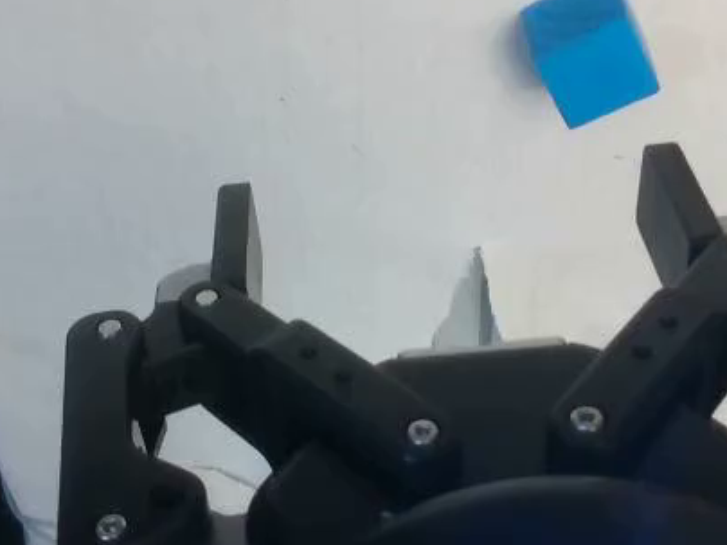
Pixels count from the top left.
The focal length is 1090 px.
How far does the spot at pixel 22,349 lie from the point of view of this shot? around 76 centimeters
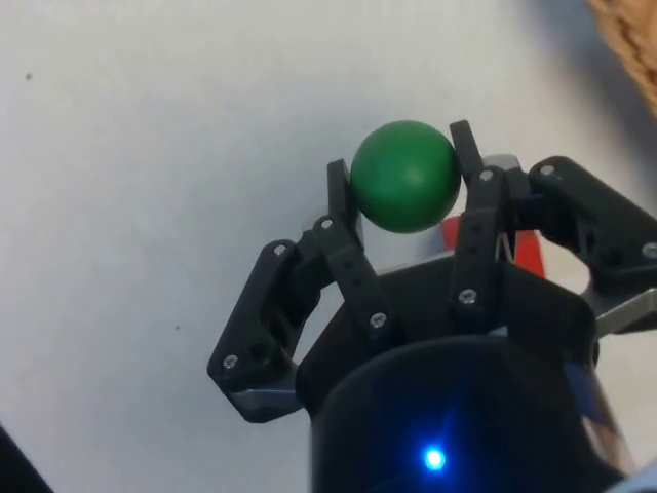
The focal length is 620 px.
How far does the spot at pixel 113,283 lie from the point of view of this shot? around 43 centimeters
